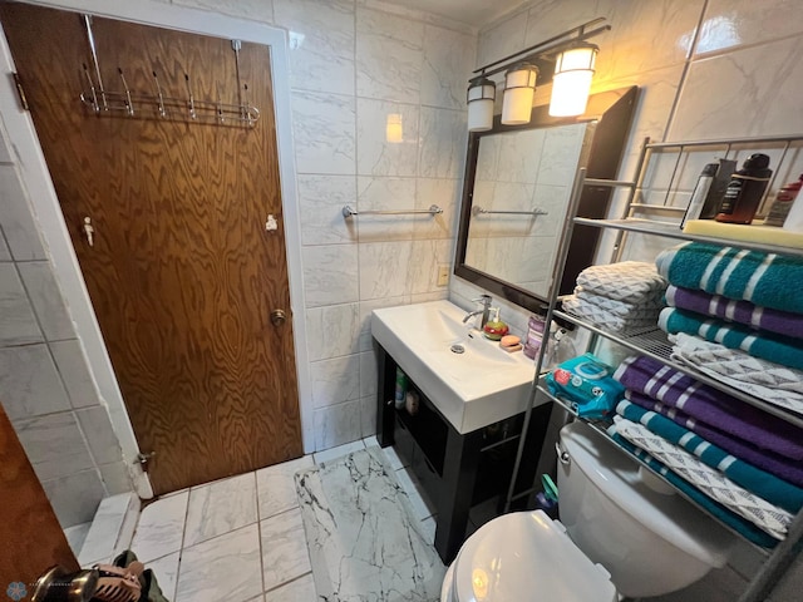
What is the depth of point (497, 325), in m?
1.433
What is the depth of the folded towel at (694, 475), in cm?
62.5
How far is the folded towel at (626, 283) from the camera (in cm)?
82.8
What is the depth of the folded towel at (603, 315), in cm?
84.8
